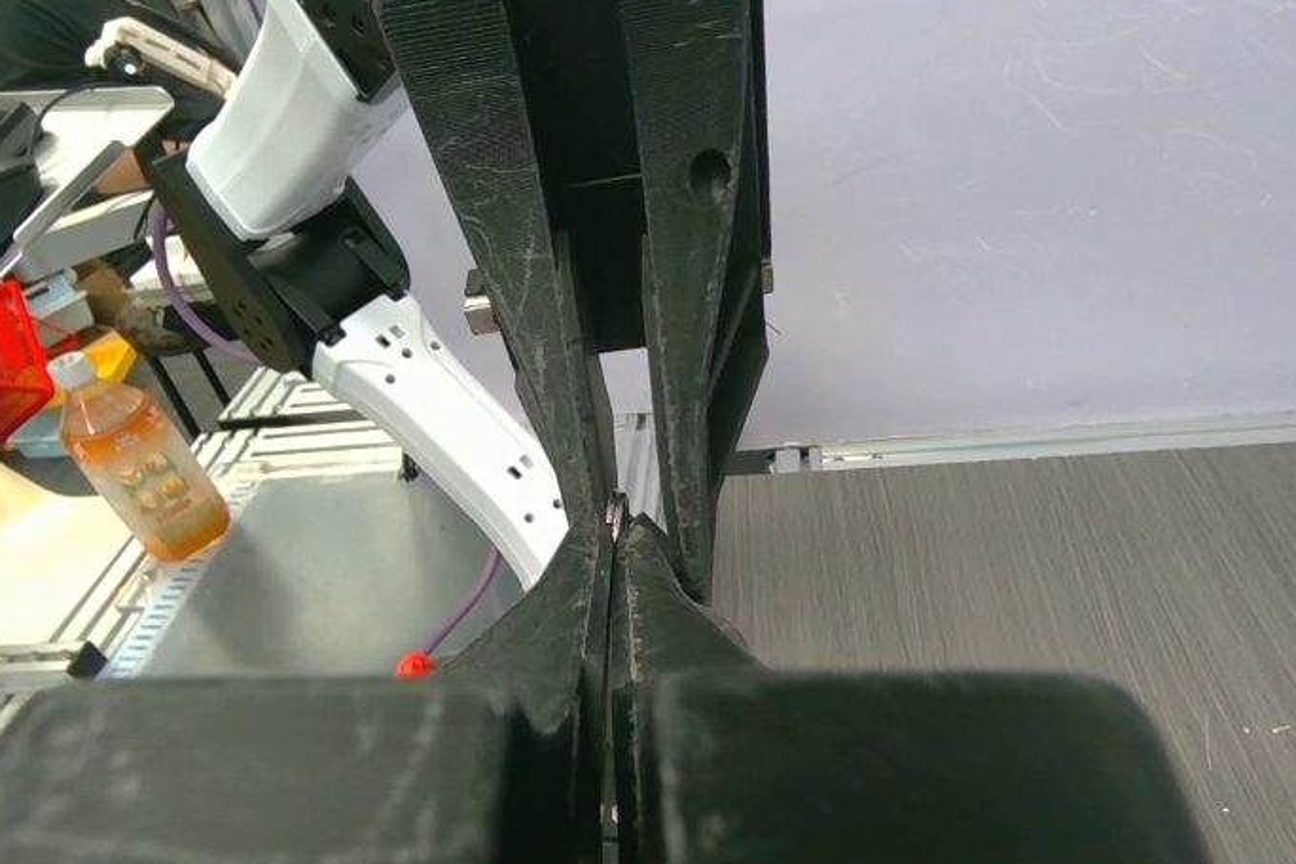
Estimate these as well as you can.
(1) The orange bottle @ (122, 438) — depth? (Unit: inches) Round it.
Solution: approx. 26 inches
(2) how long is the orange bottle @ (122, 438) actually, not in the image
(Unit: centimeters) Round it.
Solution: approx. 20 centimeters
